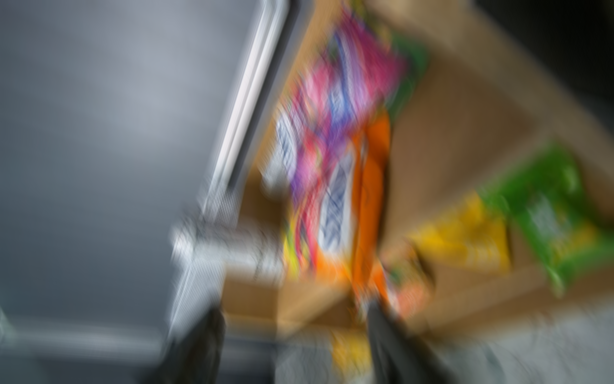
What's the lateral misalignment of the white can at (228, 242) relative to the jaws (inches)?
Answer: left: 3.1 inches
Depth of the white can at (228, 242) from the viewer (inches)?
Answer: 10.3 inches
